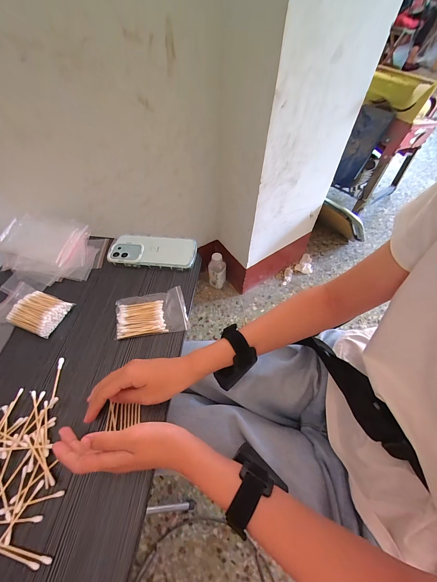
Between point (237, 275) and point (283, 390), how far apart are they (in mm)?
592

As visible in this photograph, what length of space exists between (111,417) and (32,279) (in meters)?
0.308

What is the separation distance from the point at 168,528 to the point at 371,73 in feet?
4.079

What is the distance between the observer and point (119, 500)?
30.2 cm

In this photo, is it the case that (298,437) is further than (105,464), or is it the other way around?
(298,437)

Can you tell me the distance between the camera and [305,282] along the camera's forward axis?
3.443 ft

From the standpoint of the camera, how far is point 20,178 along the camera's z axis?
0.479m

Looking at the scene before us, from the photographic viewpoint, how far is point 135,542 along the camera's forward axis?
0.285 metres

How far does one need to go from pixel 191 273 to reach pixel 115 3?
42.8cm

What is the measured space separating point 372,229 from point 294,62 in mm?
1028

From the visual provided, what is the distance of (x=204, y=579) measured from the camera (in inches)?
22.97

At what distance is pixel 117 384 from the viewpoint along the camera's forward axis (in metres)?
0.300

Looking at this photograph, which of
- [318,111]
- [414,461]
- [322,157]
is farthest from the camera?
[322,157]

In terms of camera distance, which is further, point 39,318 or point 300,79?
point 300,79

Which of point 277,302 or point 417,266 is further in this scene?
point 277,302

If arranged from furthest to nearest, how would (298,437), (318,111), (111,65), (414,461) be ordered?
(318,111), (111,65), (298,437), (414,461)

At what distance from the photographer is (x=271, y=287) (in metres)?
1.036

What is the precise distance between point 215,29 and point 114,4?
0.165 m

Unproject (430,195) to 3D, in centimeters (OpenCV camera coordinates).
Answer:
(21.2, -9.6, 24.3)

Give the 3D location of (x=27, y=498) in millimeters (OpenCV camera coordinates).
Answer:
(-223, 242, 283)

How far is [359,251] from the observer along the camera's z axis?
113.7 centimetres

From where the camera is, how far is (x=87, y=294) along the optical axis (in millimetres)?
436

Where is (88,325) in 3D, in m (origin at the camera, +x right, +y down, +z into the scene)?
(-0.216, 0.057, 0.404)
